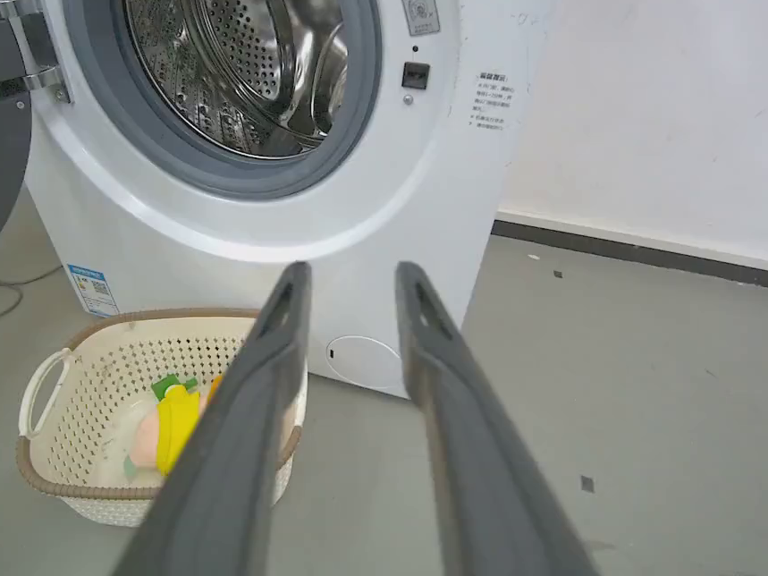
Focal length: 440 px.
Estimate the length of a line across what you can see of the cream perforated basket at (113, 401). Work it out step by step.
Actual size ≈ 24.6 cm
Opposite edges: (59, 497), (165, 310)
Apparent size = sqrt((165 - 59)^2 + (497 - 310)^2) = 215 px
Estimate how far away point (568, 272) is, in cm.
93.8
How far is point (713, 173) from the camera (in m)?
0.814
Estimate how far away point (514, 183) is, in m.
0.944
